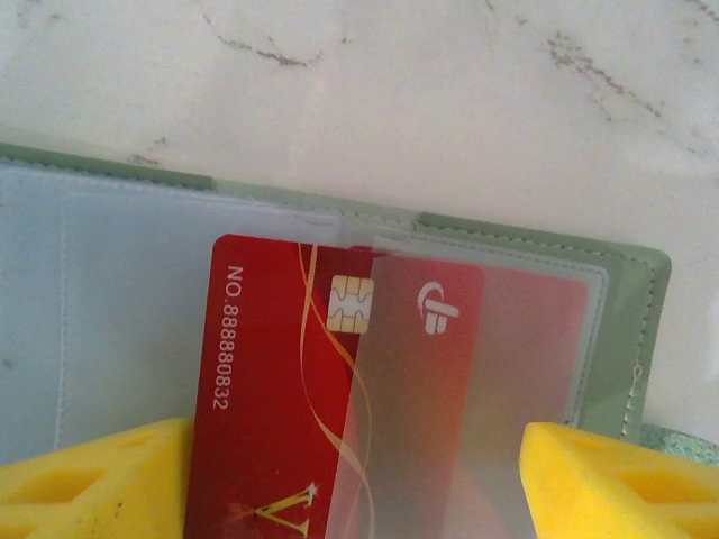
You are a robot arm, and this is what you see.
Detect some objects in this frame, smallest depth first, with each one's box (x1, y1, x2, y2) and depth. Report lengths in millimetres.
- red plastic card: [185, 236, 483, 539], 83 mm
- green card holder: [0, 145, 671, 441], 104 mm
- green textured cloth: [640, 424, 719, 466], 107 mm

